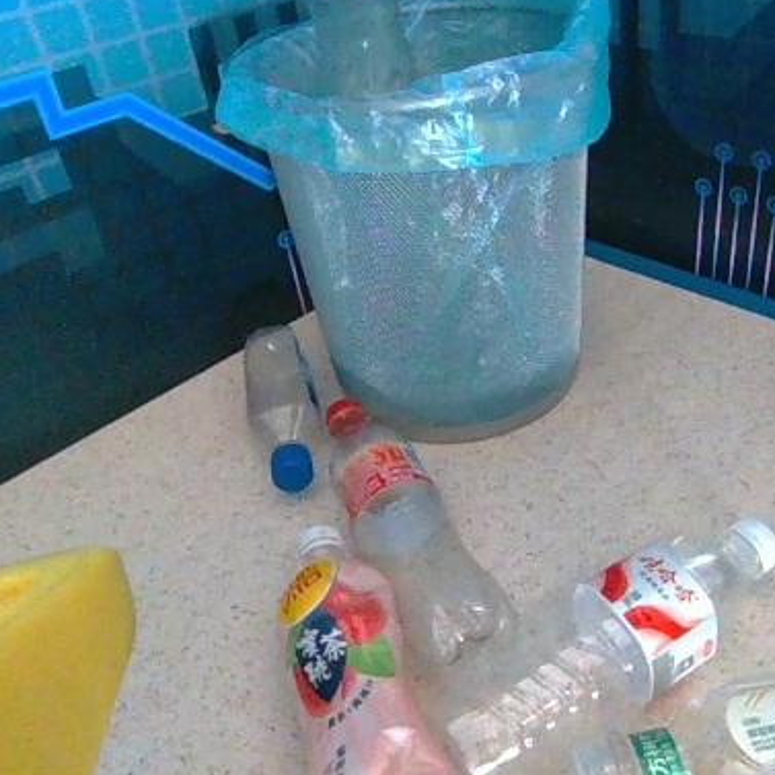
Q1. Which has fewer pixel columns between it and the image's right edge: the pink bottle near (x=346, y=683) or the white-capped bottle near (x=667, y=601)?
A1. the white-capped bottle

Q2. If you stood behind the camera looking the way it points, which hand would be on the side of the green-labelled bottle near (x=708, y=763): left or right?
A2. right

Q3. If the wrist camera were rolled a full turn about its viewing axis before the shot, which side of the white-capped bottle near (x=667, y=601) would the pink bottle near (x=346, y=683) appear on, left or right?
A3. left

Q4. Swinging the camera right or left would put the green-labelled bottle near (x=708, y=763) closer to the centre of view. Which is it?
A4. right

